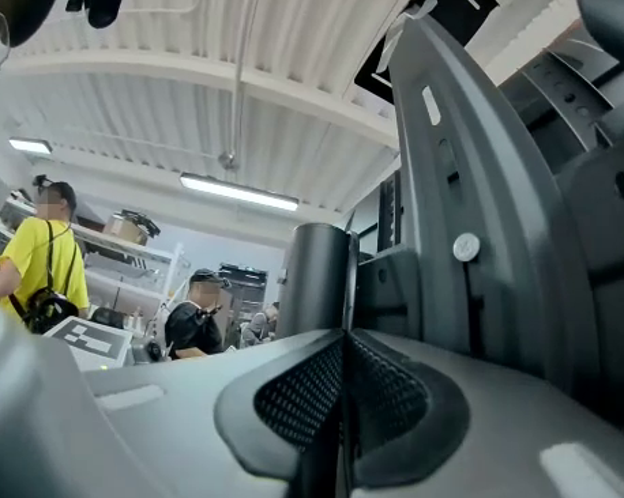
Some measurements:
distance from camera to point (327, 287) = 5 in.
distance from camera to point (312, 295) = 5 in.
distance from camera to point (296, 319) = 5 in.
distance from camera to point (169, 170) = 88 in.
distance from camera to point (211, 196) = 104 in.
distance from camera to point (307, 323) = 5 in.
